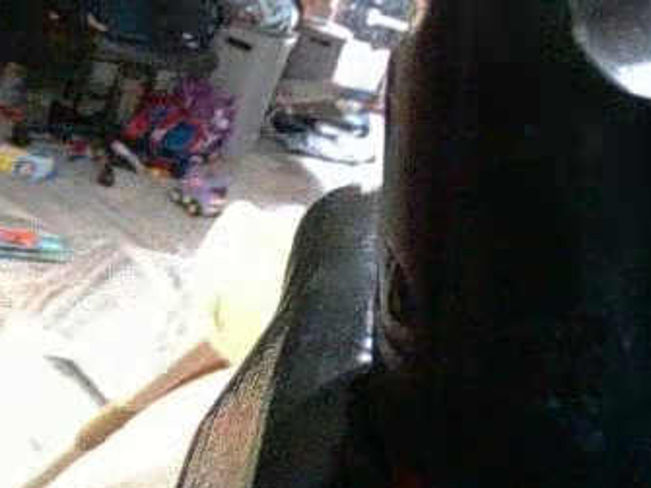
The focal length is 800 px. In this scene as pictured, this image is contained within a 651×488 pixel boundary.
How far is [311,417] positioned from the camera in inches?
2.32

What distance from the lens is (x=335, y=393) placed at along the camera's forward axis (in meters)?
0.060

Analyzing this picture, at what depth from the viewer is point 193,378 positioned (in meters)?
0.988

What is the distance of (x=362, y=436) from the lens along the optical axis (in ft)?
0.192

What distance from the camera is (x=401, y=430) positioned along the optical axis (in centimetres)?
5.8

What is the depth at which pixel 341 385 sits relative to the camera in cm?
6.1
